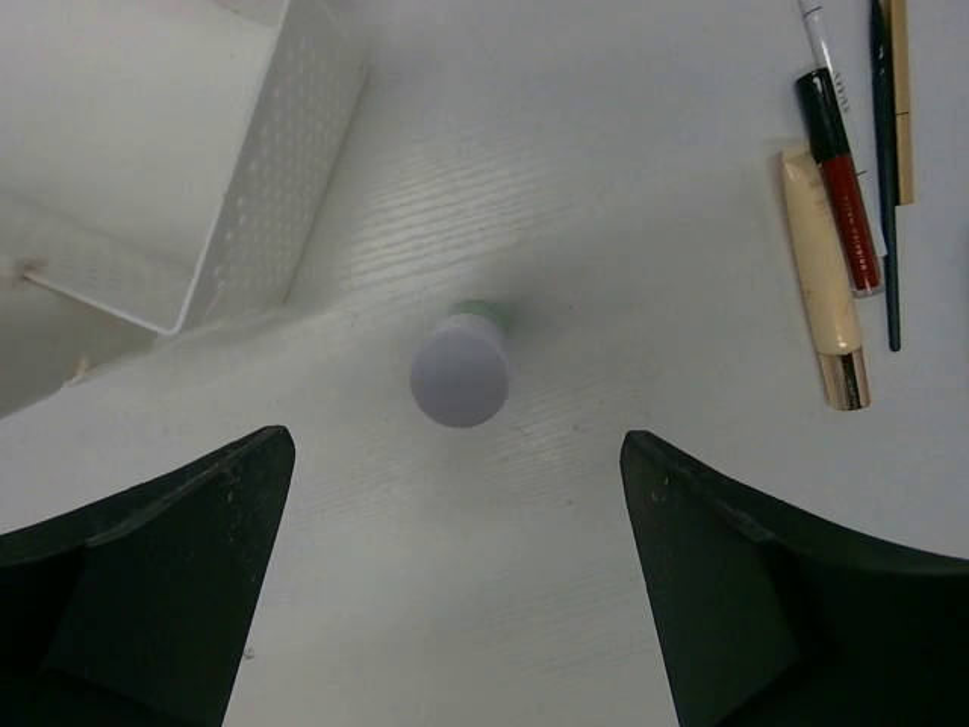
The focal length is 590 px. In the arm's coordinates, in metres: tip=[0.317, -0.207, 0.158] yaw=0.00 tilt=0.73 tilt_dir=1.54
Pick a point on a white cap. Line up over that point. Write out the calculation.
White cap: at (459, 371)
Going straight down, the gripper lands at: (458, 404)
Offset right in the image ≈ 0.000 m
Offset up in the image ≈ 0.011 m
Image right, in the arm's axes = (cos(yaw), sin(yaw)) = (cos(0.00), sin(0.00)) = (1.000, 0.000)
Image up, in the arm's axes = (-sin(yaw), cos(yaw)) = (0.000, 1.000)
Move = offset right × image right + offset up × image up = 0.000 × (1.000, 0.000) + 0.011 × (0.000, 1.000) = (0.000, 0.011) m
Target = tip + move = (0.317, -0.207) + (0.000, 0.011) = (0.317, -0.196) m
Distance to move = √(0.000² + 0.011²) = 0.011 m
Lined up to begin with (within 0.02 m)? 0.011 < 0.02, so yes
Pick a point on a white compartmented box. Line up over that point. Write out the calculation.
White compartmented box: at (173, 129)
Going straight down, the gripper lands at: (458, 404)
Offset right in the image ≈ -0.131 m
Offset up in the image ≈ 0.109 m
Image right, in the arm's axes = (cos(yaw), sin(yaw)) = (cos(0.00), sin(0.00)) = (1.000, 0.000)
Image up, in the arm's axes = (-sin(yaw), cos(yaw)) = (0.000, 1.000)
Move = offset right × image right + offset up × image up = -0.131 × (1.000, 0.000) + 0.109 × (0.000, 1.000) = (-0.131, 0.109) m
Target = tip + move = (0.317, -0.207) + (-0.131, 0.109) = (0.186, -0.098) m
Distance to move = √((-0.131)² + 0.109²) = 0.170 m
Lined up to begin with (within 0.02 m)? 0.170 ≥ 0.02, so no
